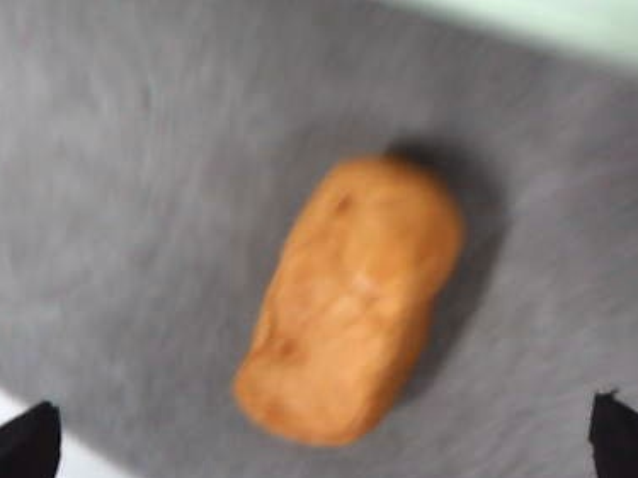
Estimate how much forward motion is left before the fingertips come level with the orange-brown potato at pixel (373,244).

approximately 9.3 cm

how much left or right till im lined up with the orange-brown potato

1.3 cm right

